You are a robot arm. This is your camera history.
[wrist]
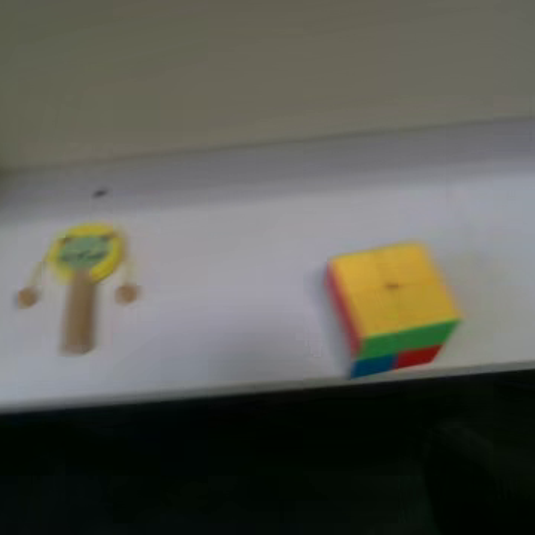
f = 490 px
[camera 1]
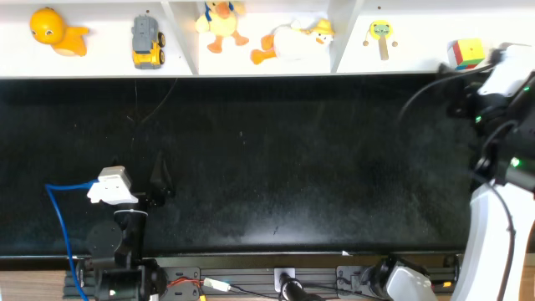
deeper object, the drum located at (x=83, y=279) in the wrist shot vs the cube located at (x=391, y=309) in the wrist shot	the drum
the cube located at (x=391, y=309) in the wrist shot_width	6 centimeters
